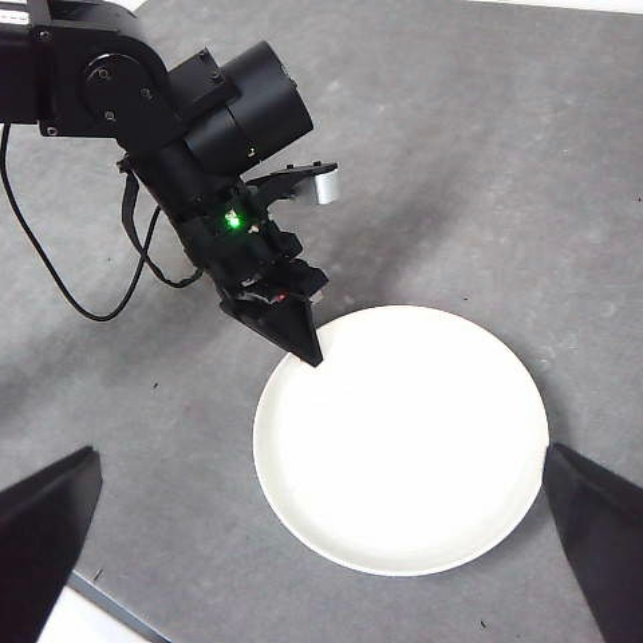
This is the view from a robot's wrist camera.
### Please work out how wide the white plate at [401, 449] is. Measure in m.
Around 0.208 meters

